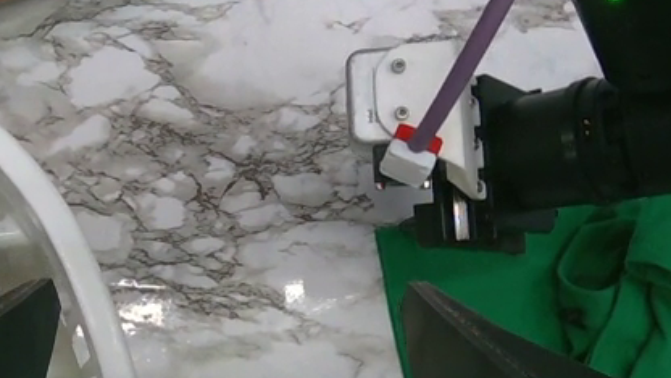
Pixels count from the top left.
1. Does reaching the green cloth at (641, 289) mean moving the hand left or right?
right
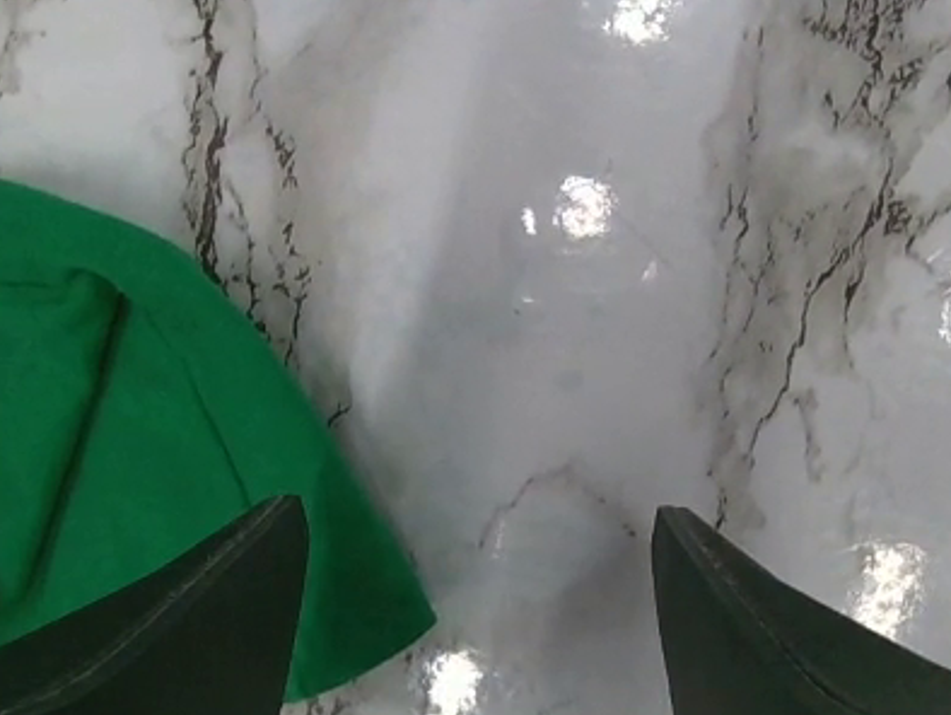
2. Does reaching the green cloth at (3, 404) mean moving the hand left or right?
left
